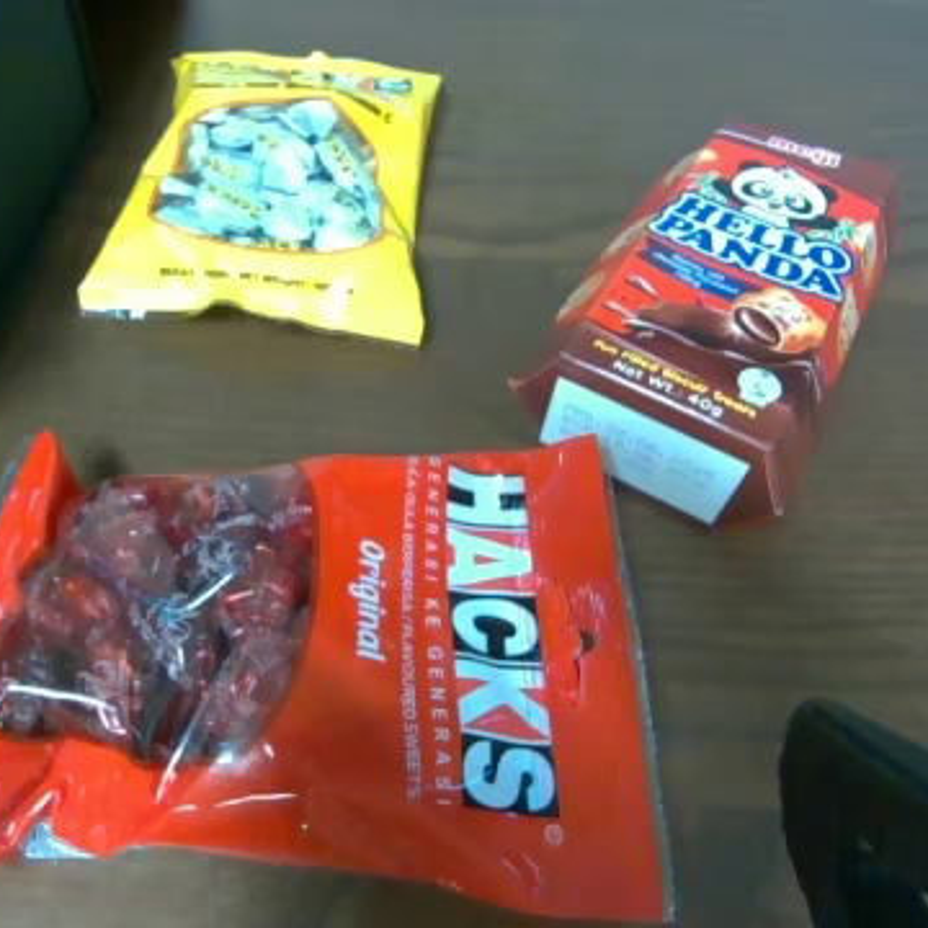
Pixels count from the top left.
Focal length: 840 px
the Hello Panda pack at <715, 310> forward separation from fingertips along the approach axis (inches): 6.3
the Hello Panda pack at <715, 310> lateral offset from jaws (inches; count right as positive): +3.8
